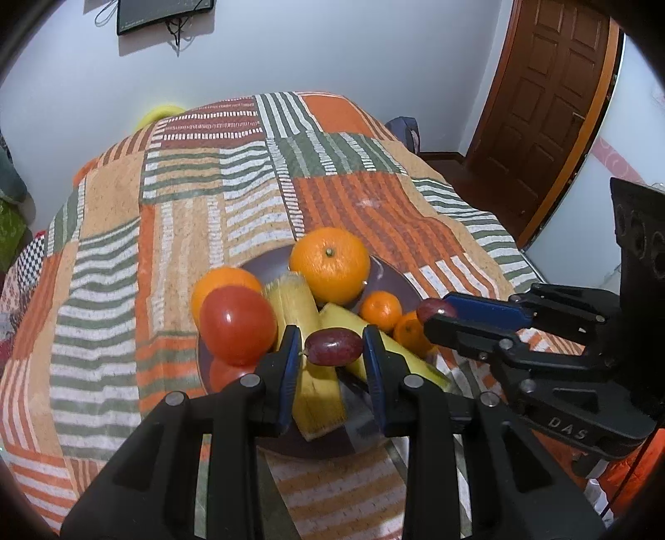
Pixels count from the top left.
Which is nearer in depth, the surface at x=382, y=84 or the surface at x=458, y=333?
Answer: surface at x=458, y=333
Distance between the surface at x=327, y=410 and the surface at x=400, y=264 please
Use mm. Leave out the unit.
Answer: 168
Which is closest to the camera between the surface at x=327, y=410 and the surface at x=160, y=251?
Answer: surface at x=327, y=410
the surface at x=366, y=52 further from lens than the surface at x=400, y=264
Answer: yes
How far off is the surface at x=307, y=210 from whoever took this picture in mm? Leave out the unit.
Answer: 304
